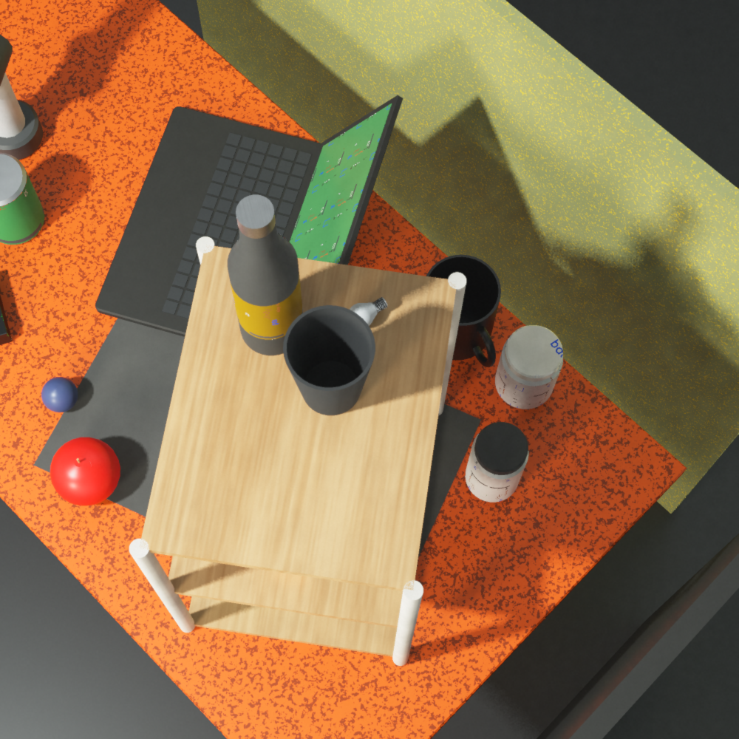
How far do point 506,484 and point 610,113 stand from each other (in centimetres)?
43.8

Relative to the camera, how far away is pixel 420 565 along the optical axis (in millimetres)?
1577

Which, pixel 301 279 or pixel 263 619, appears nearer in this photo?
pixel 301 279

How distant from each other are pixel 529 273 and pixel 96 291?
0.667 metres

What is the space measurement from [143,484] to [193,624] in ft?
0.593

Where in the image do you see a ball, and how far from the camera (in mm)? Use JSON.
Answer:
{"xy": [59, 394], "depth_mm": 1603}

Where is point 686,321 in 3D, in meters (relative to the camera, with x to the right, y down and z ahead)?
(0.411, -0.062, 1.763)

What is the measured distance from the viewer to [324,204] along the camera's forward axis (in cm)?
165.2

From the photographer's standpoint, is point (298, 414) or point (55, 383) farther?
point (55, 383)

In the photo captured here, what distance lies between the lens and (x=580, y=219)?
1786 millimetres

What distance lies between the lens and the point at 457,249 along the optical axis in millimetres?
2171

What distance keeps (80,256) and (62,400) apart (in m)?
0.210

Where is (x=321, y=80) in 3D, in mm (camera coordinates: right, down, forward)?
(-75, -447, 2104)

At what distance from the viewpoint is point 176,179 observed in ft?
5.710

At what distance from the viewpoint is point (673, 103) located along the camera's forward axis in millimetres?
2566

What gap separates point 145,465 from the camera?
161.6 cm

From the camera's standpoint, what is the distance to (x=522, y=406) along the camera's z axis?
1634 millimetres

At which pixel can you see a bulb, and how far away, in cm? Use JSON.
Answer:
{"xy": [369, 309], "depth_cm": 126.4}

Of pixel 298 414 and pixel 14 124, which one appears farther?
pixel 14 124
